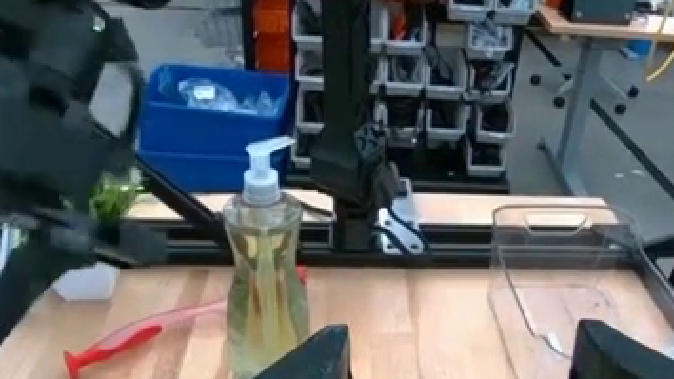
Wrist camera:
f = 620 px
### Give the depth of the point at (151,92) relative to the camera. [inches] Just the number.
97.8

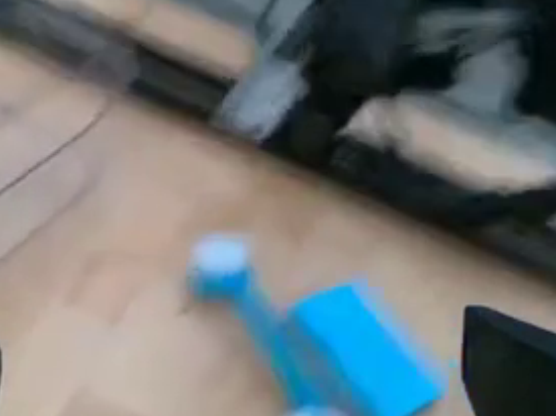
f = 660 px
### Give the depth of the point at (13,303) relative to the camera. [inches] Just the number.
16.4

